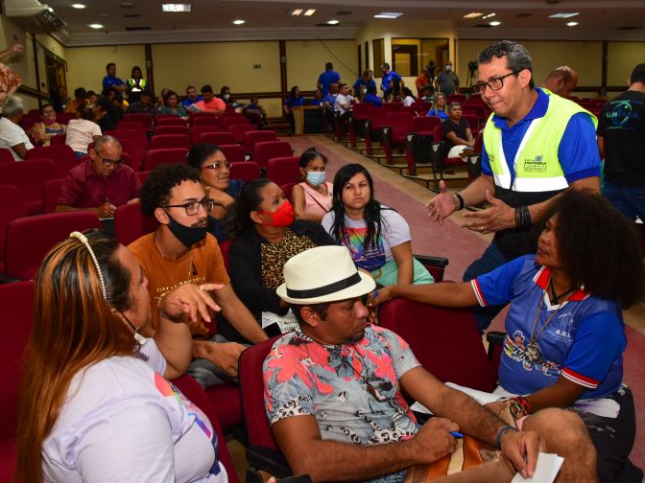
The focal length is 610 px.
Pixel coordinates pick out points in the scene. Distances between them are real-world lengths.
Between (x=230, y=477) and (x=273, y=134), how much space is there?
20.7 ft

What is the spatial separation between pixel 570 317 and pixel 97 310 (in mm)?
1416

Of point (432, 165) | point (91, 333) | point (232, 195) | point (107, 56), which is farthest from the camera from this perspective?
point (107, 56)

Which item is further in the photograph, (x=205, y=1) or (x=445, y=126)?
(x=205, y=1)

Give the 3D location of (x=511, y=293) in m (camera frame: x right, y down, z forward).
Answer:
(0.68, 0.19, 2.19)

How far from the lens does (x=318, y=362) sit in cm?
176

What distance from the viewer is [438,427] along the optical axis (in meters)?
1.66

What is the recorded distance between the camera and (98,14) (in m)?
14.6

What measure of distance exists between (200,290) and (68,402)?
2.10 ft

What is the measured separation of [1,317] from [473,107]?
32.9 feet

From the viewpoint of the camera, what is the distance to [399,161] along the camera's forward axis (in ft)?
31.3

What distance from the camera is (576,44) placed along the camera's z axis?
67.1 ft

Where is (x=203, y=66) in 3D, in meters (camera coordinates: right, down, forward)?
(-3.60, -5.32, 18.53)

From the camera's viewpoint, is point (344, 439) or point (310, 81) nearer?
point (344, 439)

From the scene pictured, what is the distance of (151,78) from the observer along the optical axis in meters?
18.2

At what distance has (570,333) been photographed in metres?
1.90

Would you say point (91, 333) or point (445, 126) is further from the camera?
point (445, 126)

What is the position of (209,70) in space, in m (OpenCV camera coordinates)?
(-3.43, -5.21, 18.56)

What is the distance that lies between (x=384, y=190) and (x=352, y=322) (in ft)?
19.7

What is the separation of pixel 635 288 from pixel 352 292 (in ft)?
2.89

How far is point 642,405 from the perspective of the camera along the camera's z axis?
2.88 meters

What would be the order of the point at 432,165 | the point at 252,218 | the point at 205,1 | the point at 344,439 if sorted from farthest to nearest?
the point at 205,1 → the point at 432,165 → the point at 252,218 → the point at 344,439

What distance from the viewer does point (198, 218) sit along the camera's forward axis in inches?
99.0
